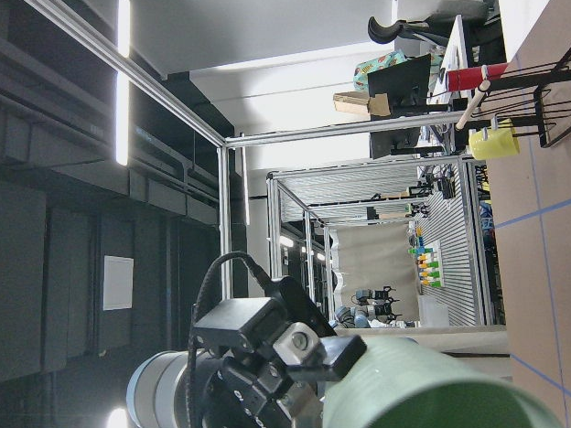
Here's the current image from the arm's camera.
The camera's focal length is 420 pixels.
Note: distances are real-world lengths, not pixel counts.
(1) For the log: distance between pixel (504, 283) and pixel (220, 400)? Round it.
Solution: About 127 centimetres apart.
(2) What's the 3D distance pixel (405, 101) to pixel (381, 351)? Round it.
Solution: Around 229 centimetres.
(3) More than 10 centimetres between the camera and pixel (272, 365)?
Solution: yes
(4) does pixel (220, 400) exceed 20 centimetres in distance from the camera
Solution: yes
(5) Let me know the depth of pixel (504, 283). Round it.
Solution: Looks like 132 centimetres.
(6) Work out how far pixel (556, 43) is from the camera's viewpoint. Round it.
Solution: It's roughly 82 centimetres from the lens.
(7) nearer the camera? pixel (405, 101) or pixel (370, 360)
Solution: I'd say pixel (370, 360).
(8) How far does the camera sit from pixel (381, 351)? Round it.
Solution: About 17 centimetres.
